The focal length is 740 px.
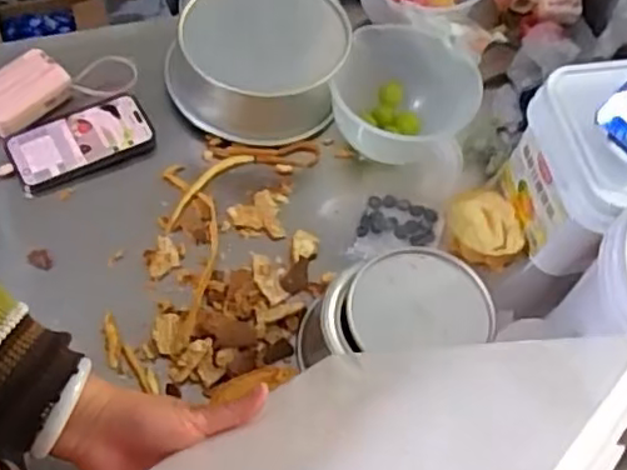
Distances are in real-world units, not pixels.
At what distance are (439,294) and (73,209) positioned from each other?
15.67 inches

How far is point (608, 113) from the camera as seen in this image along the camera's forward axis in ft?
2.43

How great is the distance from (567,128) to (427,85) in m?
0.18

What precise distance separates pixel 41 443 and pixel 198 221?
0.37 m

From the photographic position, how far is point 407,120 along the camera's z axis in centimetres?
88.6

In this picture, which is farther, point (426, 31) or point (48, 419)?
point (426, 31)

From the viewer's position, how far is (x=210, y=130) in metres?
0.85

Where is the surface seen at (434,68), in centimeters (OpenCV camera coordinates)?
(13.0, -18.1, 87.7)

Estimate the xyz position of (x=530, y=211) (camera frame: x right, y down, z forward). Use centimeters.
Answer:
(22.0, -2.1, 81.6)

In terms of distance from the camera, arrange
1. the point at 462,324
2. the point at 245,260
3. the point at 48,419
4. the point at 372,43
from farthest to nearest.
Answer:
the point at 372,43
the point at 245,260
the point at 462,324
the point at 48,419

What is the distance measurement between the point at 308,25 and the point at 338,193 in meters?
0.19

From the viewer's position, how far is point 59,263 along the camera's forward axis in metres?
0.76

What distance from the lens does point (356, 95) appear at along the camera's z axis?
89.5 cm

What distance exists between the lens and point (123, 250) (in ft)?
2.52

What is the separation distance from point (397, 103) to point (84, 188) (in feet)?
1.20

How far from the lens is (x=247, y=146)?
33.48 inches

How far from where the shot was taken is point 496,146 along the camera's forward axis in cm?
89.3

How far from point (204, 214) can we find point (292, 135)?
0.467ft

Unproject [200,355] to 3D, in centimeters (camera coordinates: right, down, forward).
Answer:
(-10.9, 11.7, 70.7)

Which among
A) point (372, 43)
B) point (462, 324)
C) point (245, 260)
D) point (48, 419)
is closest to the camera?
point (48, 419)

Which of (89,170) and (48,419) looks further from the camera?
(89,170)

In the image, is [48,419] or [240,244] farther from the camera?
[240,244]

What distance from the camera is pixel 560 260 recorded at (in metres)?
0.82
